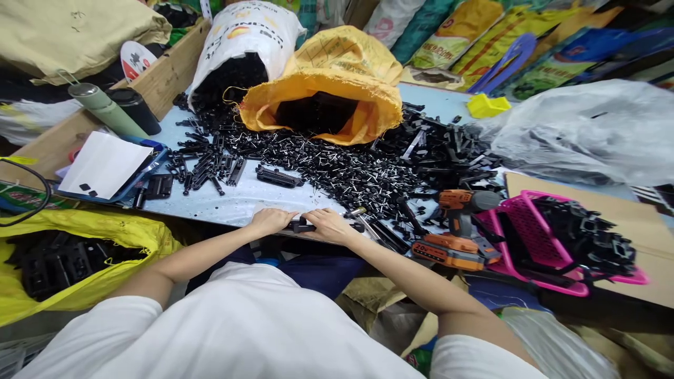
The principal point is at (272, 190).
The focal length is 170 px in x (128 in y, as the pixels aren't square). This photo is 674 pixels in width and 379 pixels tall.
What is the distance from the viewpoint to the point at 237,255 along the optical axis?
538mm

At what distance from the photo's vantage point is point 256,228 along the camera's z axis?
38.4 cm

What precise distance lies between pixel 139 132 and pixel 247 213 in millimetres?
510

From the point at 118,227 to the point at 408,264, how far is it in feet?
2.066

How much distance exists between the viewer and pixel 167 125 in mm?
648

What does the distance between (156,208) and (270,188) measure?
347 millimetres

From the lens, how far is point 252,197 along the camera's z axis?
0.527 metres

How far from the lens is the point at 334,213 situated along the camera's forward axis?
15.47 inches

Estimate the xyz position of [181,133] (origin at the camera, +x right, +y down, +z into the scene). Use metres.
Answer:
(-0.348, -0.287, 0.637)

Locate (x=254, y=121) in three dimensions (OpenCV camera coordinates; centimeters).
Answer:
(-6.0, -30.6, 56.2)

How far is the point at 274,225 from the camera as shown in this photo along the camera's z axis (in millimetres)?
389

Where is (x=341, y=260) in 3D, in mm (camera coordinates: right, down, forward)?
(208, 283, 505)

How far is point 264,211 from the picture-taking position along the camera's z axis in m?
0.413

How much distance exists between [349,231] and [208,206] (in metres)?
0.391

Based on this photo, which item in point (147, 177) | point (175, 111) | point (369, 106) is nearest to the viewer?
point (369, 106)

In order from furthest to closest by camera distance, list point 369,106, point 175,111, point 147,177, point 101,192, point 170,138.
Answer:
point 175,111
point 170,138
point 147,177
point 369,106
point 101,192

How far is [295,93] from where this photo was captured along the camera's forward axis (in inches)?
20.23

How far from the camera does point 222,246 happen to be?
0.335m

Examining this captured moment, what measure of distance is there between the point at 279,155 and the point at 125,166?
0.440m

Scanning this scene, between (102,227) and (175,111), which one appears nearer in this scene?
(102,227)

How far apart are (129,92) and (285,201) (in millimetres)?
616

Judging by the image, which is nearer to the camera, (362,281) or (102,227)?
(102,227)

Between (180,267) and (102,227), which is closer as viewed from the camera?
(180,267)
